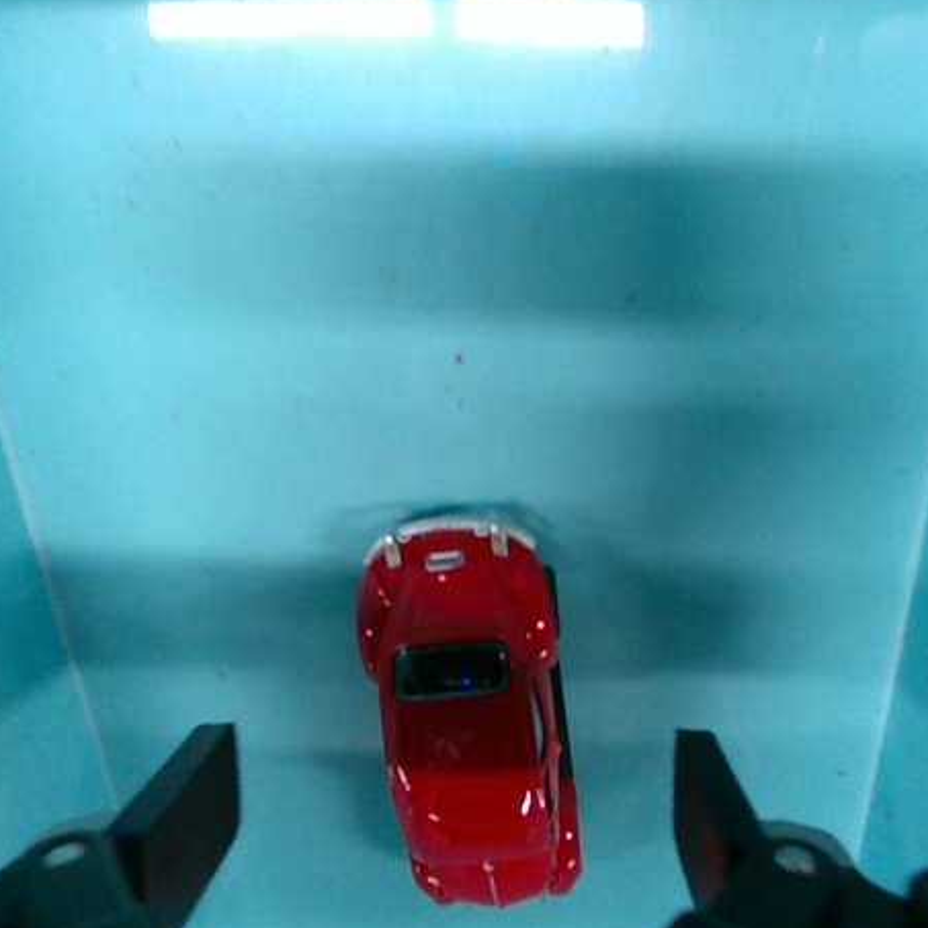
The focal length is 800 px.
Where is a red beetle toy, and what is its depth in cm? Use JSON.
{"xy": [464, 728], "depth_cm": 16.5}
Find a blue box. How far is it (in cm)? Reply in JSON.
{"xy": [470, 279], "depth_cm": 17.0}
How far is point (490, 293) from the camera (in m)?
0.17
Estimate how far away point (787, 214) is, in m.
0.16
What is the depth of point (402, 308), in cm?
17.2
